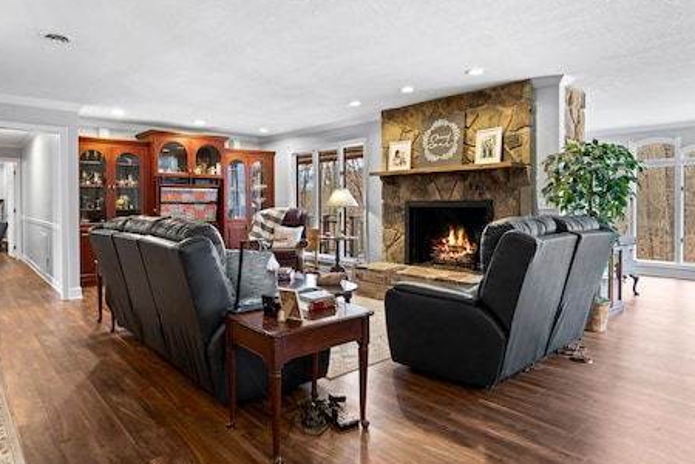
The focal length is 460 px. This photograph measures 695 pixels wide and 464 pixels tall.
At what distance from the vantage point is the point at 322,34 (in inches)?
134

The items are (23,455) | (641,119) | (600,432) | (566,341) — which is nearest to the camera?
(23,455)

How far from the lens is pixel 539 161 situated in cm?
492

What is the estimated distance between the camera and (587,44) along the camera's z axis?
147 inches

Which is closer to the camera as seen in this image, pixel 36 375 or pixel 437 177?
pixel 36 375

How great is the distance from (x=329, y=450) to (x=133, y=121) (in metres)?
6.22

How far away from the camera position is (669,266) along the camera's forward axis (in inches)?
306

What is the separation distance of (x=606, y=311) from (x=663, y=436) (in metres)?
2.09

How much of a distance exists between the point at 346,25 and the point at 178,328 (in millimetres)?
2352

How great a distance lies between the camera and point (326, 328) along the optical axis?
2.33 m

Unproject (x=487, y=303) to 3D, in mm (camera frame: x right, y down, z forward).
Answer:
(834, 427, 2905)

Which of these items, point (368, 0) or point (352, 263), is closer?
point (368, 0)

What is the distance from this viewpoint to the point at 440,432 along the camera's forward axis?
2486 mm

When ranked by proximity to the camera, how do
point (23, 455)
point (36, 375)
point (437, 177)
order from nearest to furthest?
point (23, 455) < point (36, 375) < point (437, 177)

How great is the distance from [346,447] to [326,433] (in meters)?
0.17

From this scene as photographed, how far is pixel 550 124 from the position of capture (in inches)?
189

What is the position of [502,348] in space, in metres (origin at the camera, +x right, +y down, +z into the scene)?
(0.92, 0.69, 2.90)

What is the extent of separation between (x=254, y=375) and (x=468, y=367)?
1.33m

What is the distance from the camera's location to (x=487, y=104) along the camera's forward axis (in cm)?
517

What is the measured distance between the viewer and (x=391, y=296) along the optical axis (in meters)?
3.32

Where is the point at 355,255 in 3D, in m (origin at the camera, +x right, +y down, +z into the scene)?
(0.11, 0.37, 7.41)

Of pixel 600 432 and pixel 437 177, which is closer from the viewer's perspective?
pixel 600 432

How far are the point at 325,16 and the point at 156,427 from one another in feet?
8.84
